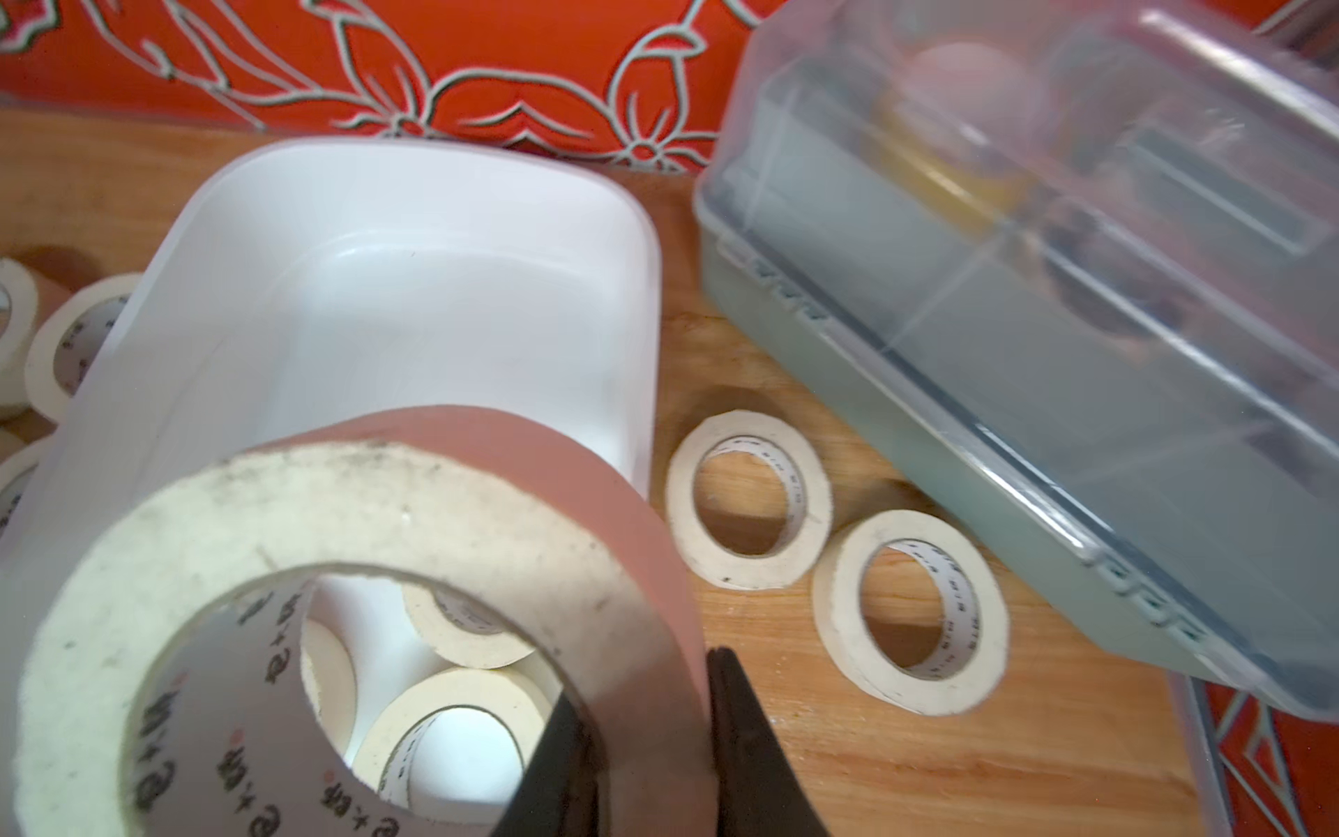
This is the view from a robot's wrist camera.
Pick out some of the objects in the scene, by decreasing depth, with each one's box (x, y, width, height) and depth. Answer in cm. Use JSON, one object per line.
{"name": "white plastic tray", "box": [0, 139, 660, 686], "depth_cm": 40.2}
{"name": "clear lidded plastic box", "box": [697, 0, 642, 720], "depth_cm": 19.1}

